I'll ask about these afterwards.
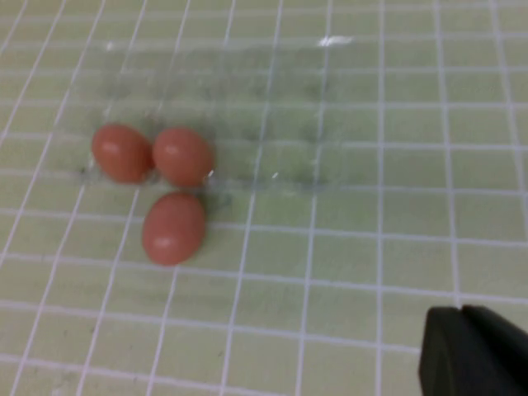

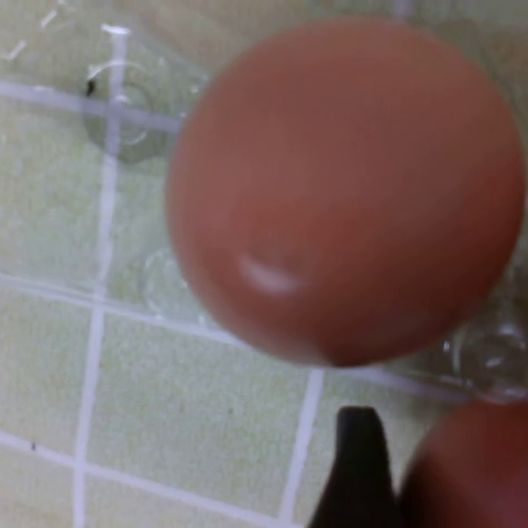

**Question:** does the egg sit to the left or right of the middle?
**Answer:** right

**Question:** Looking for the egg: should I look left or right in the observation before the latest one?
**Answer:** left

